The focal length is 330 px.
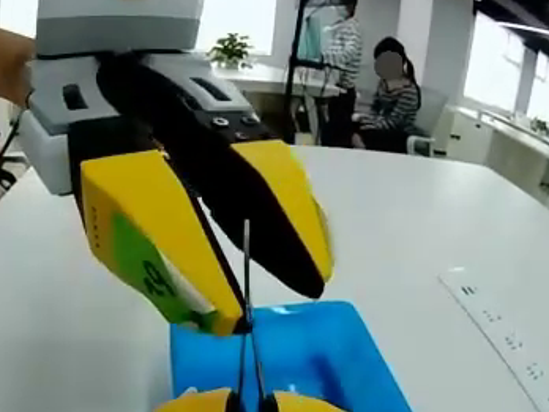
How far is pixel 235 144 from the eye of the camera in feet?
0.337

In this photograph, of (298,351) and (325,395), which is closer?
(325,395)

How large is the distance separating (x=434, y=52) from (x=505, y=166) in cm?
180.0

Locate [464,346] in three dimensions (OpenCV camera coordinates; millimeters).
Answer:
(178, 123, 250)

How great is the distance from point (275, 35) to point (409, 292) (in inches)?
168.90

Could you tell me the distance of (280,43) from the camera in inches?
156.59

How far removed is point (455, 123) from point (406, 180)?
296.5 centimetres

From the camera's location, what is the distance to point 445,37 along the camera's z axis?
3341 mm

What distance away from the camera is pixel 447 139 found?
3.155 meters

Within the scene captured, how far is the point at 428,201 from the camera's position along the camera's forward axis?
54.3cm

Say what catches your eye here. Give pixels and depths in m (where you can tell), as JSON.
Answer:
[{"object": "container", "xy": [355, 379], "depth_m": 0.191}, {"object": "thin tweezers", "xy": [259, 373]}]

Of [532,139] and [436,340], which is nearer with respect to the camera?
[436,340]

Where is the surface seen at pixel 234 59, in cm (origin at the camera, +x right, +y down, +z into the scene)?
(-35.5, -138.1, 289.2)

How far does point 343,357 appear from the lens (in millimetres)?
208

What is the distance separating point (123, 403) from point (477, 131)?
10.497 ft

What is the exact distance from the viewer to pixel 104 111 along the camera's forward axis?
8.9 centimetres

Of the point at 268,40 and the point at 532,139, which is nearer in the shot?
the point at 532,139

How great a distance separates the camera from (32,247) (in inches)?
11.77
